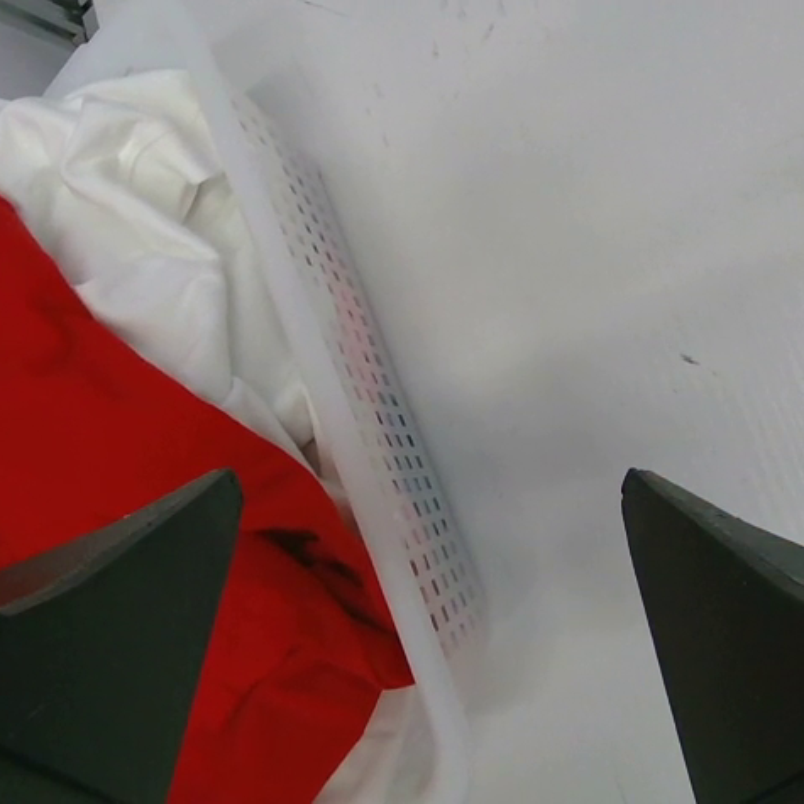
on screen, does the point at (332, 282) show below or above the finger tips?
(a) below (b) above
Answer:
b
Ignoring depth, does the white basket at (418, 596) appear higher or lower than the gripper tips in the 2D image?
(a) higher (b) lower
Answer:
b
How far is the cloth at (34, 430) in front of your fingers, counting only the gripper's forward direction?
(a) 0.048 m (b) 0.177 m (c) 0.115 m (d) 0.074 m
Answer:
a
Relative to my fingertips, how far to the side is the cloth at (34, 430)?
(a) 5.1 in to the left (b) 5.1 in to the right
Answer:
a
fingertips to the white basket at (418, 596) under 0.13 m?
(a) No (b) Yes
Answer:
b
